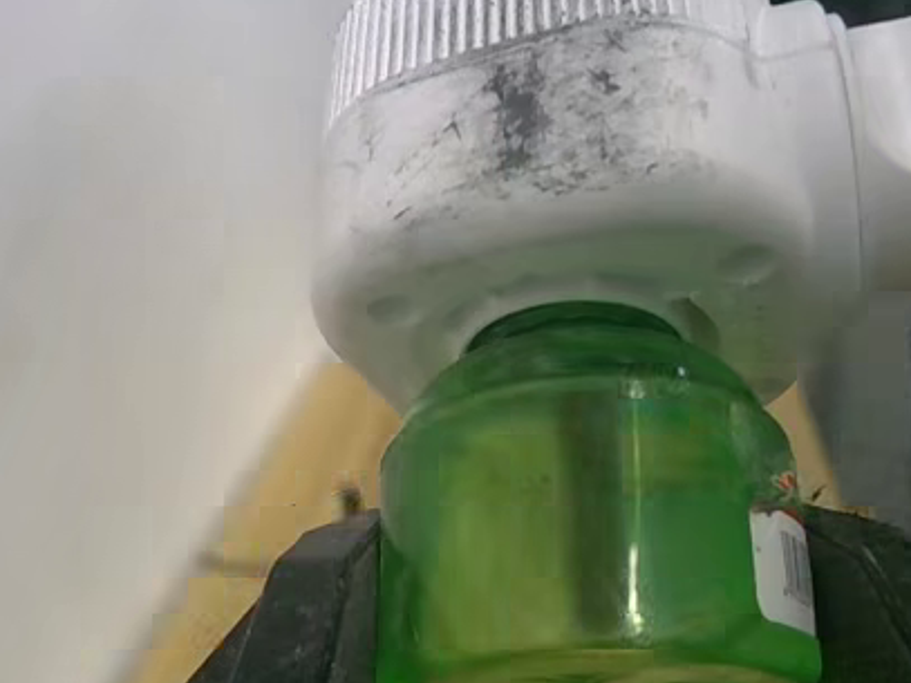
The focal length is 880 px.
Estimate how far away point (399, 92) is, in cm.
8.1
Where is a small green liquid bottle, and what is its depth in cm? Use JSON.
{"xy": [596, 558], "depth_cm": 6.8}
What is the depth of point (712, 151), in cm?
7.2
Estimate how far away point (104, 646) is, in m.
0.322
